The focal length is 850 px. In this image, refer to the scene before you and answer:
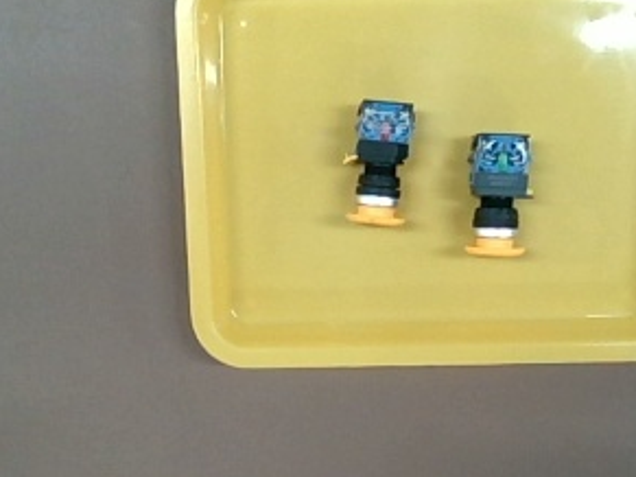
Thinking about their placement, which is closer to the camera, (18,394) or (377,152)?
(377,152)

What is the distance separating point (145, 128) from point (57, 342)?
0.534 feet

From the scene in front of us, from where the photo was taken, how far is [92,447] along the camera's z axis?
599mm

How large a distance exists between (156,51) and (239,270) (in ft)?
0.51

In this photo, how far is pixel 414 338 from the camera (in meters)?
0.57

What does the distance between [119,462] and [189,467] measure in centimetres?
5.1

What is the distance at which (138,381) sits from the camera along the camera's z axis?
59.2 centimetres

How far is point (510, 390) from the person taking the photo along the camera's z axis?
0.59 meters

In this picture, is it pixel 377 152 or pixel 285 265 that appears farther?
pixel 285 265

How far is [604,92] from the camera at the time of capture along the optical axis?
56.5 cm

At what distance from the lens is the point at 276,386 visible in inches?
23.24

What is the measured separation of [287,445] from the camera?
595mm

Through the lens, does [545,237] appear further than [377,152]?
Yes

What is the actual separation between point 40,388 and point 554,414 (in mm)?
365

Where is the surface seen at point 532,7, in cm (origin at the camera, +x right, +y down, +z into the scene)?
(13.7, -14.7, 55.9)

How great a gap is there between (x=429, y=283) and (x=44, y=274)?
26.7 centimetres

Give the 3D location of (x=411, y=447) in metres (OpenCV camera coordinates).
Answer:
(0.067, 0.149, 0.593)

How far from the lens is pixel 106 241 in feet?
1.91

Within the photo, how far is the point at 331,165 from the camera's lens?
574mm

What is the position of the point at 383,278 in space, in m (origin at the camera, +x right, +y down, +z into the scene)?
(0.045, 0.028, 0.583)

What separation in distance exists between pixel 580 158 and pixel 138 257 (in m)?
0.30
